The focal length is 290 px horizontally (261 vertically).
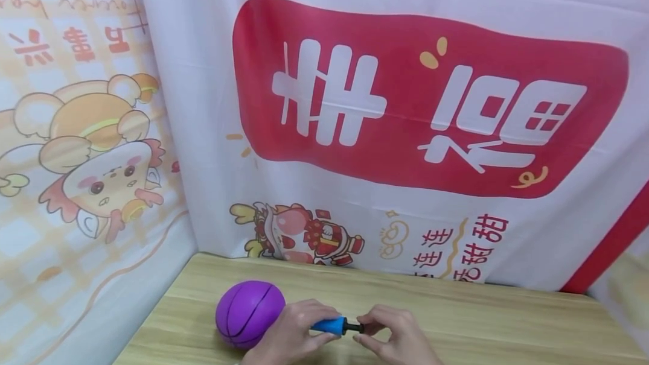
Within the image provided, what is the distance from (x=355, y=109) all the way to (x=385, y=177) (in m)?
0.168

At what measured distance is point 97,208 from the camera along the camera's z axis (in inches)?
19.25

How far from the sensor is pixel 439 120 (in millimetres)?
516

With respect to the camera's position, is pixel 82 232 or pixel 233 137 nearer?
pixel 82 232

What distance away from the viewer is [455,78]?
480 millimetres

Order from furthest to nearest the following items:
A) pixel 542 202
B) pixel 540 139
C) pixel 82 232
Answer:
pixel 542 202 → pixel 540 139 → pixel 82 232

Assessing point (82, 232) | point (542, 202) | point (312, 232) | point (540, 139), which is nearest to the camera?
point (82, 232)

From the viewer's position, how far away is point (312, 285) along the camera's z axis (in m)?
0.697

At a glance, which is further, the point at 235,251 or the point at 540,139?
the point at 235,251

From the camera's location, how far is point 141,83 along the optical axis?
51.1 cm

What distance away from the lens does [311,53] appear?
1.545 feet

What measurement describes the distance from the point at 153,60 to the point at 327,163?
380 millimetres

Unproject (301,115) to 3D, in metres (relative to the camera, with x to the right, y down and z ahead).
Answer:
(-0.043, -0.141, 0.547)

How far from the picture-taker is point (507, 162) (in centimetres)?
55.1

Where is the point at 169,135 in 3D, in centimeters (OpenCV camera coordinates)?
(-31.9, -10.9, 59.3)

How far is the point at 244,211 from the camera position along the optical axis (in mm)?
725

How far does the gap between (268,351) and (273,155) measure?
0.386m

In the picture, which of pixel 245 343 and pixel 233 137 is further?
pixel 233 137

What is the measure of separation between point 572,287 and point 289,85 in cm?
84.2

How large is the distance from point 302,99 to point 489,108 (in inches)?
12.58

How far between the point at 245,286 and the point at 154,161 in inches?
13.43

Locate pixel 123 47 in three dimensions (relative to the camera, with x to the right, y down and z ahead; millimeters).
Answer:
(-327, -244, 467)

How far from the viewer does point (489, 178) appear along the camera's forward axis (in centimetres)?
57.8
